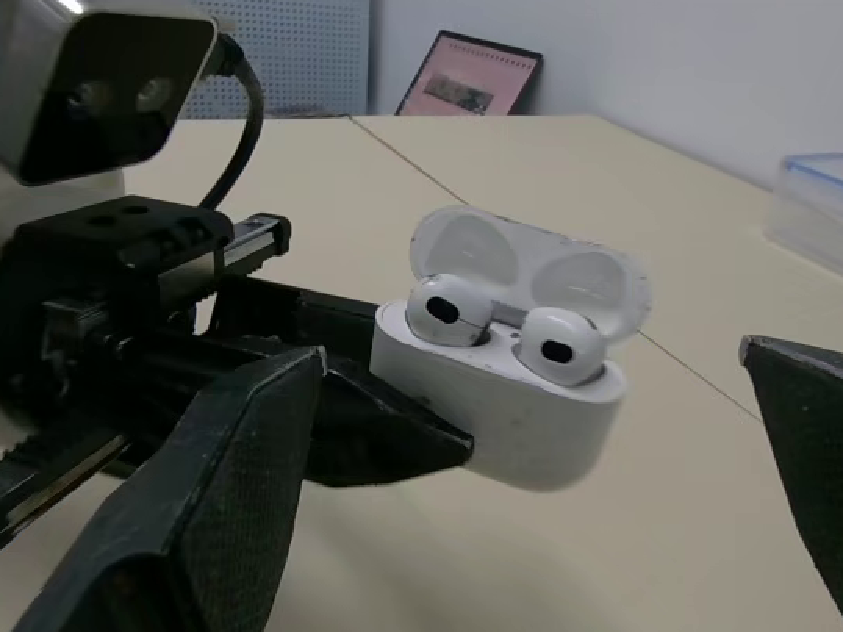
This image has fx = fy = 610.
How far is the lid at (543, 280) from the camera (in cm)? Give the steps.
True size ≈ 4.9 cm
Opposite edges: (411, 242), (648, 311)
Apparent size = √((648 − 411)² + (311 − 242)²) = 247 px
Distance = focal length × true size ÷ apparent size = 610 × 4.9 ÷ 247 = 12.1 cm
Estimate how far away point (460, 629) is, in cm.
20.8
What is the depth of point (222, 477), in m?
0.065
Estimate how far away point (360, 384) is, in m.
0.118
